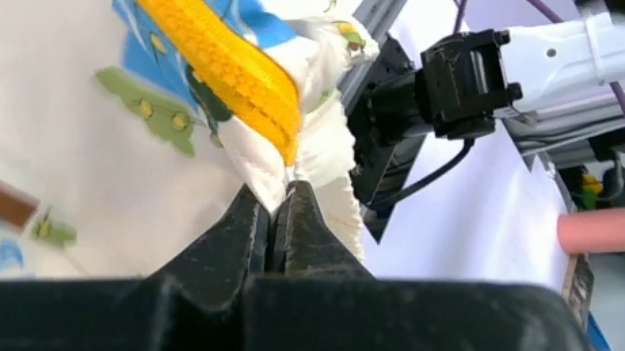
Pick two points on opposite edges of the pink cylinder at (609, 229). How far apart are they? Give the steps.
Actual size ≈ 6.4 cm
Edges: (608, 209), (611, 251)
Size in the image = √((611 - 608)² + (251 - 209)²) = 42 px
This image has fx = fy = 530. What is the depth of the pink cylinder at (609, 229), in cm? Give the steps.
Depth = focal length × actual size / size in the image = 530 × 6.4 / 42 = 80.8 cm
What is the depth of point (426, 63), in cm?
46.6
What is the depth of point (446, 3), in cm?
73.9
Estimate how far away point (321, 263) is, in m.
0.086
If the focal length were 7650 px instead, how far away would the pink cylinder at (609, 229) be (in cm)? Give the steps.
Depth = focal length × actual size / size in the image = 7650 × 6.4 / 42 = 1165.7 cm
